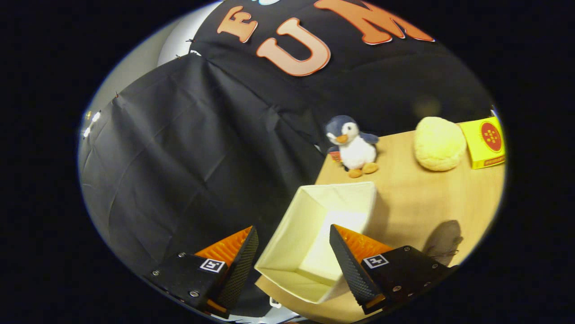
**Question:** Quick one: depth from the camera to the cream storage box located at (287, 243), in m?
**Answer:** 0.300

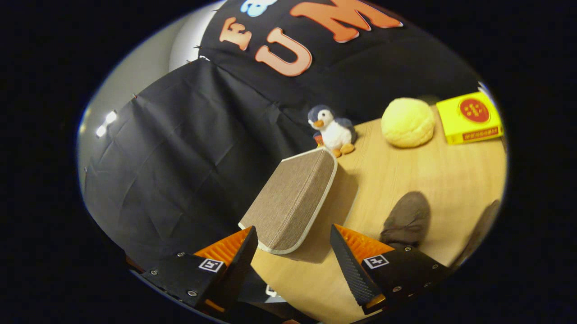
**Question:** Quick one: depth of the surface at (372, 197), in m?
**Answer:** 0.321

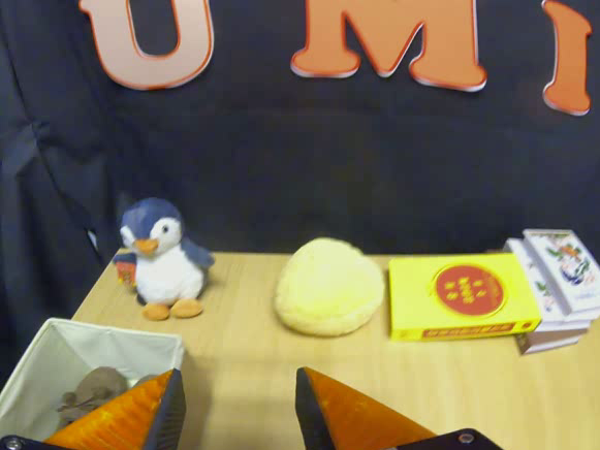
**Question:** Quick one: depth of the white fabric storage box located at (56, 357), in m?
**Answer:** 0.299

